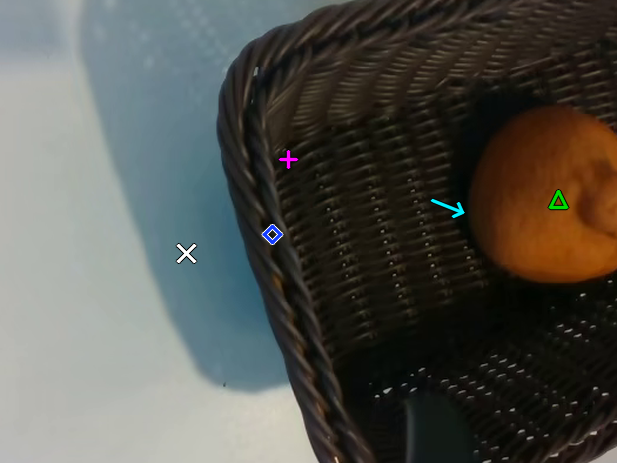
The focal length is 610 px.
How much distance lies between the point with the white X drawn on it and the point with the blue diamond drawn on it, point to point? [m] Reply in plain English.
The point with the white X drawn on it and the point with the blue diamond drawn on it sit about 0.103 m from each other.

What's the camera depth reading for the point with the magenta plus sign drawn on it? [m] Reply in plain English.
Measured from the camera, the point with the magenta plus sign drawn on it is 0.318 m away.

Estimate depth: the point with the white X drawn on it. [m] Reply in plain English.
The z-distance from the camera to the point with the white X drawn on it is 0.317 m.

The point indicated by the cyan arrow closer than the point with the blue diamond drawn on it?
No.

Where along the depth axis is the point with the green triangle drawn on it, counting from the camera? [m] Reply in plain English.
The point with the green triangle drawn on it lies at roughly 0.304 m from the camera.

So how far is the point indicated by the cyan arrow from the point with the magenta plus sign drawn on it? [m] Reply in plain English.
The straight-line distance between the point indicated by the cyan arrow and the point with the magenta plus sign drawn on it is 0.110 m.

